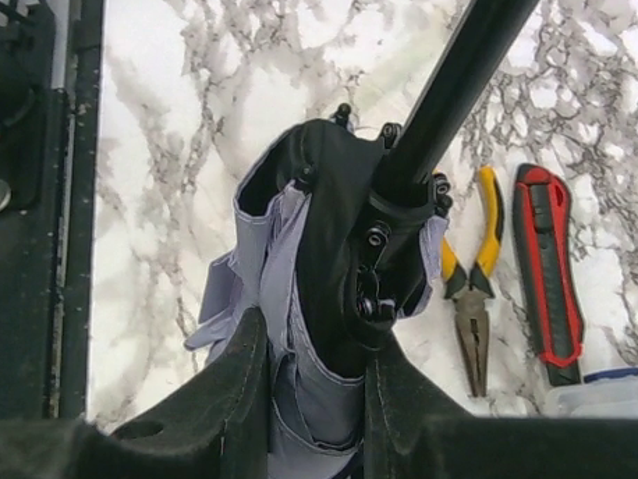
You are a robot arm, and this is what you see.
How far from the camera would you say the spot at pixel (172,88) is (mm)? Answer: The camera is 465 millimeters from the spot at pixel (172,88).
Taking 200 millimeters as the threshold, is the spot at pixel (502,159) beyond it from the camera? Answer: yep
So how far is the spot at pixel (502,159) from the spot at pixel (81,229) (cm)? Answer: I'd say 32.6 centimeters.
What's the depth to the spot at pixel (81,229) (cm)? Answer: Roughly 42.9 centimeters from the viewpoint.
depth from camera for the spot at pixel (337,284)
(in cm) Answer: About 11.1 centimeters from the camera.
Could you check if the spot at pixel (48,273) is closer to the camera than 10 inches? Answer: nope
